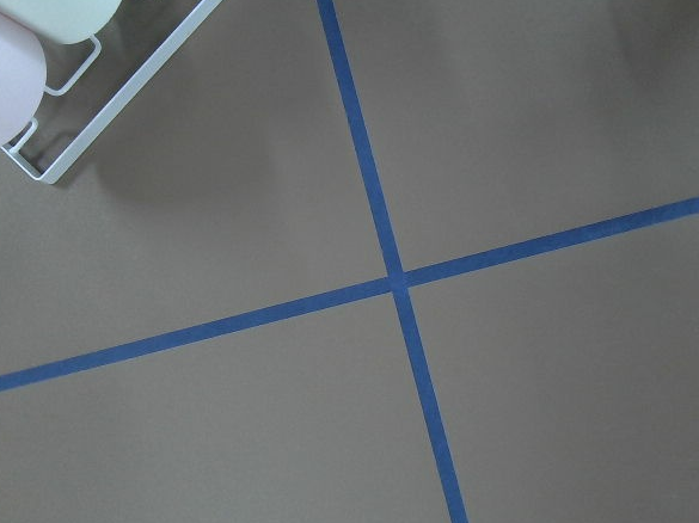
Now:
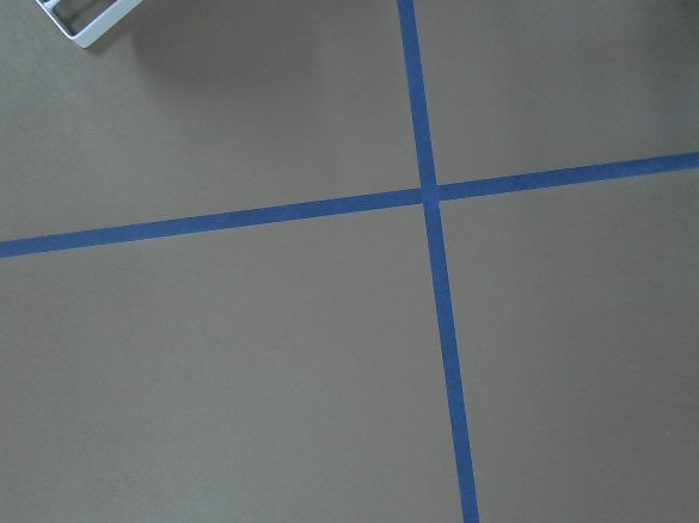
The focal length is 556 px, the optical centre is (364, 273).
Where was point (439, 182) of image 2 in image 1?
[405, 268]
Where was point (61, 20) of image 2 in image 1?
[27, 161]
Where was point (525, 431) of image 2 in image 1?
[525, 510]
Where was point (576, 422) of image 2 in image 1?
[577, 495]
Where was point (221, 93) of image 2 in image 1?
[184, 210]
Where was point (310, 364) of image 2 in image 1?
[300, 465]
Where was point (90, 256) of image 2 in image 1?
[78, 381]
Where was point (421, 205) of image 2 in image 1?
[390, 294]
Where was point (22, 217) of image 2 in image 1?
[11, 352]
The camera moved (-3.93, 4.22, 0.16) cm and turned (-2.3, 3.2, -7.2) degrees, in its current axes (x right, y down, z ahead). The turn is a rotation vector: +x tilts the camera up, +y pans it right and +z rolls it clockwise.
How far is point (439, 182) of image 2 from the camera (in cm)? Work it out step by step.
Same point in image 1: (405, 268)
Lens distortion: small
Without the rotation = (405, 268) rotated by (2.3, -3.2, 7.2) degrees = (376, 249)
Shift in y = 249 - 182 = 67 px
Pixels from centre = 249 - 273 = -24 px
Depth = (focal length * move down - pixels from centre * move ahead) / shift = (556 * 4.22 - (-24) * 0.16) / 67 = (2346.32 - (-3.84)) / 67 = 2350.16 / 67 = 35.1 cm
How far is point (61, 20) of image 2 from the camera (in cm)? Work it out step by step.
Same point in image 1: (27, 161)
Lens distortion: small
Without the rotation = (27, 161) rotated by (2.3, -3.2, 7.2) degrees = (-2, 88)
Shift in y = 88 - 20 = 68 px
Pixels from centre = 88 - 273 = -185 px
Depth = (focal length * move down - pixels from centre * move ahead) / shift = (556 * 4.22 - (-185) * 0.16) / 68 = (2346.32 - (-29.6)) / 68 = 2375.92 / 68 = 34.9 cm
